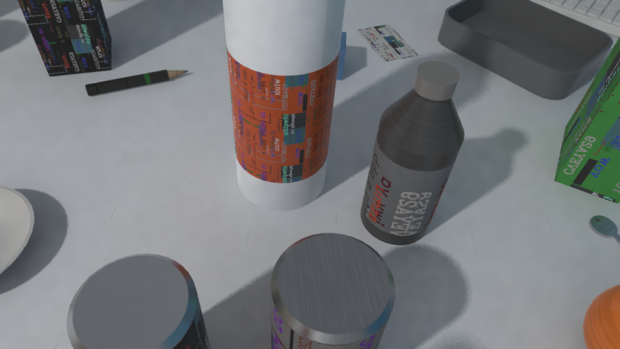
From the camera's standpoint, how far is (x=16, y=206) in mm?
414

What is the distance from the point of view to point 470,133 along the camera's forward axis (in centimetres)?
54.1

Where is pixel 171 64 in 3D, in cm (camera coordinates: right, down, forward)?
(-17.7, -14.0, 59.9)

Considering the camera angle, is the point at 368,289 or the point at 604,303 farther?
the point at 604,303

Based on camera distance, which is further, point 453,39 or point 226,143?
point 453,39

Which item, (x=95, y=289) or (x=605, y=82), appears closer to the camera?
(x=95, y=289)

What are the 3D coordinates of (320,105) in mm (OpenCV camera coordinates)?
(8, -54, 370)

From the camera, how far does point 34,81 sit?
1.839ft

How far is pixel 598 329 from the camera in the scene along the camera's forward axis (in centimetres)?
33.5

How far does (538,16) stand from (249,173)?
526 mm

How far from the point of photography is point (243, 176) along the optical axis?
43.8 cm

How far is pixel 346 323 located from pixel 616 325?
0.205m

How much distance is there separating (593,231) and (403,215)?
0.203 m

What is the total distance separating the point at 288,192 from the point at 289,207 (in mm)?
22

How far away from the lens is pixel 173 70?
22.56 inches

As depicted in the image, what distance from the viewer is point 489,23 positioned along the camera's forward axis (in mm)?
713

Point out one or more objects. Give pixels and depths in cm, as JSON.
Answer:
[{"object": "key", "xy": [604, 227], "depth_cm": 45.2}, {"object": "bottle", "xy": [413, 157], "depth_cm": 34.8}, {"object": "can", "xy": [330, 294], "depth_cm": 26.8}, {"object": "marker", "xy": [131, 82], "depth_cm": 55.3}]

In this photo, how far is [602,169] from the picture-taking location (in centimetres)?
46.2
